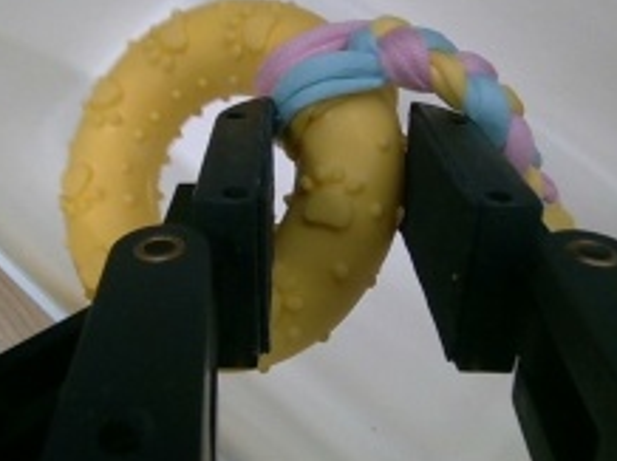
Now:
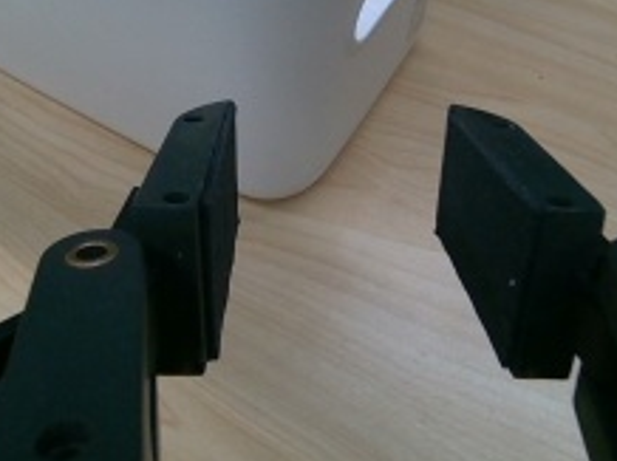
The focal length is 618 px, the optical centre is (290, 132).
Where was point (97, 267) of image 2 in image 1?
on the gripper
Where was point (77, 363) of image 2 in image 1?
on the gripper
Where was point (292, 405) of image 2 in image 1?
out of view
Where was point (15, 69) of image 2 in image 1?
hidden
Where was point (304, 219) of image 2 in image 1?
out of view
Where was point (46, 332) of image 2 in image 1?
on the gripper
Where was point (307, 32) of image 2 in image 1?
out of view
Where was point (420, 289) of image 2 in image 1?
out of view
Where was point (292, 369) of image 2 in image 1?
out of view
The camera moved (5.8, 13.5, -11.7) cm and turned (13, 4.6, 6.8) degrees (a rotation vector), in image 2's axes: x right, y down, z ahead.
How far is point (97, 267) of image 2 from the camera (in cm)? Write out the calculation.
Match in image 1: it moves with the camera, so can't triangulate
Estimated depth ≈ 6.7 cm
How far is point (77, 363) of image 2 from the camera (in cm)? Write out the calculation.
Match in image 1: it moves with the camera, so can't triangulate
Estimated depth ≈ 5.4 cm
